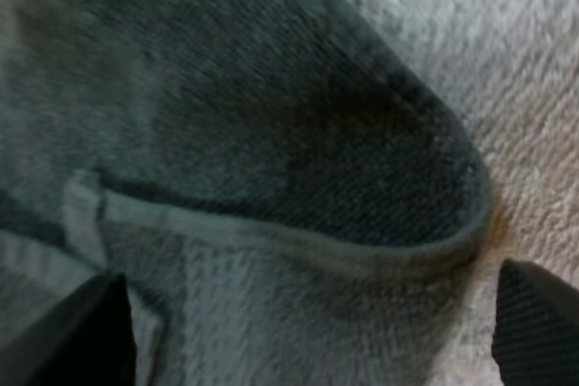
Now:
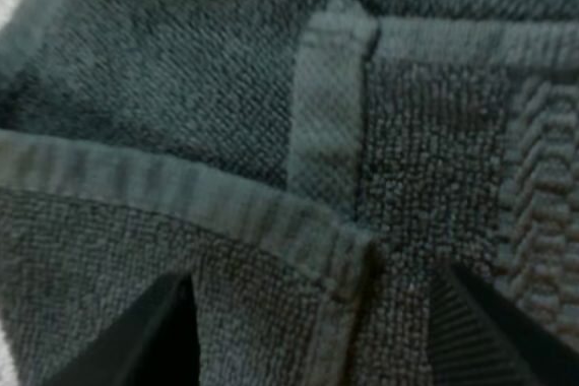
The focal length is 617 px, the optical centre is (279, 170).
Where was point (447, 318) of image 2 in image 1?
on the gripper
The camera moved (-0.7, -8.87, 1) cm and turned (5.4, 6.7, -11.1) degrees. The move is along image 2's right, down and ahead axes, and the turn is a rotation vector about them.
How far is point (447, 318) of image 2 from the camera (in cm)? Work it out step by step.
Match in image 1: it moves with the camera, so can't triangulate
Depth ≈ 9.9 cm
